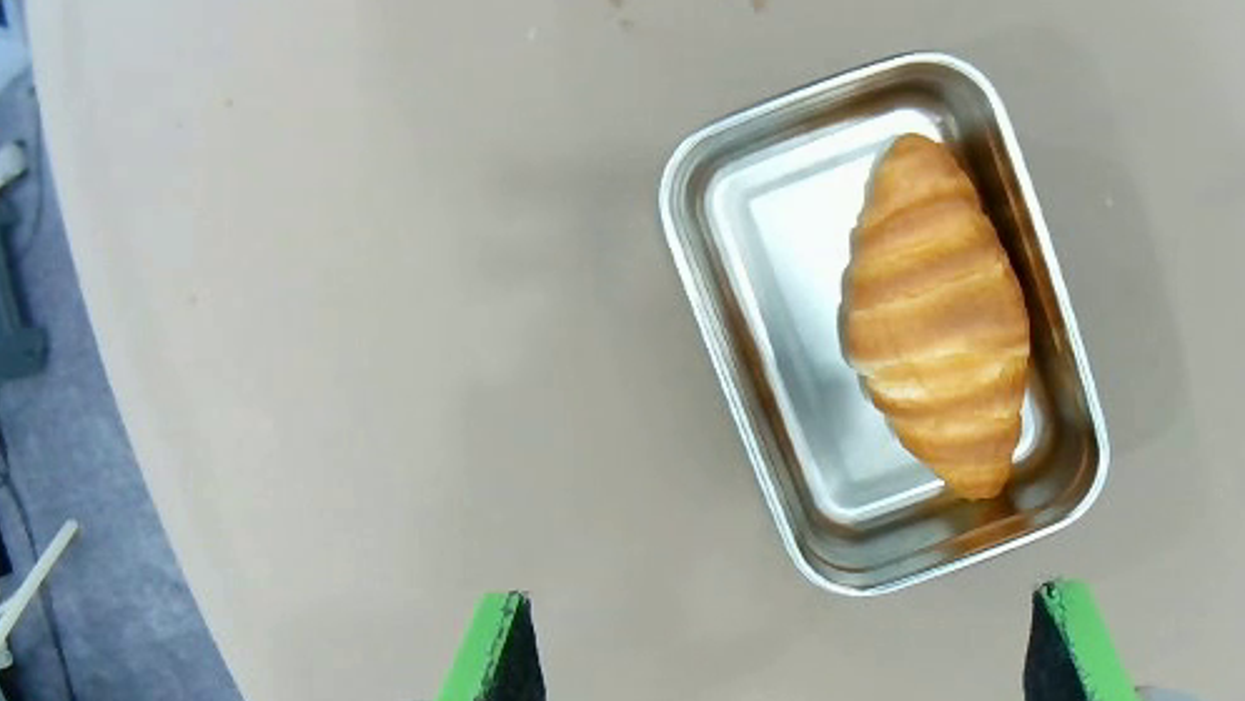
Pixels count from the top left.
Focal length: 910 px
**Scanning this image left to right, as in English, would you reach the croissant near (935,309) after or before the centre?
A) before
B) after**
B

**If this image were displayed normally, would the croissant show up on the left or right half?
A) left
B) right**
B

